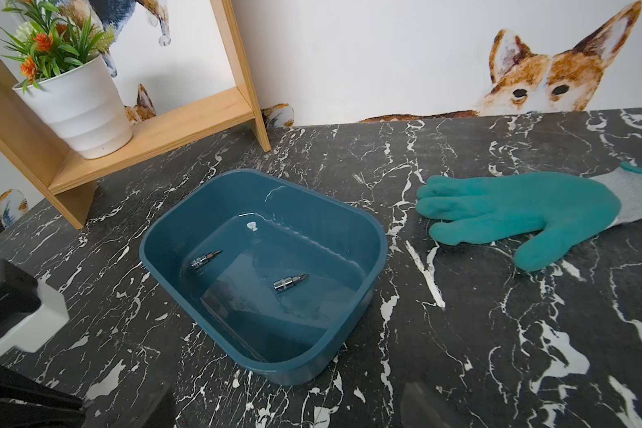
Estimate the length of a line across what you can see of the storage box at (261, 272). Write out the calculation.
True span: about 16.7 cm
Endpoints: (203, 331), (335, 199)
Span in the image = sqrt((335 - 203)^2 + (331 - 199)^2) = 187 px
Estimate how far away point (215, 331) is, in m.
0.21
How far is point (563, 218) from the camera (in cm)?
25.9
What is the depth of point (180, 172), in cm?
53.9
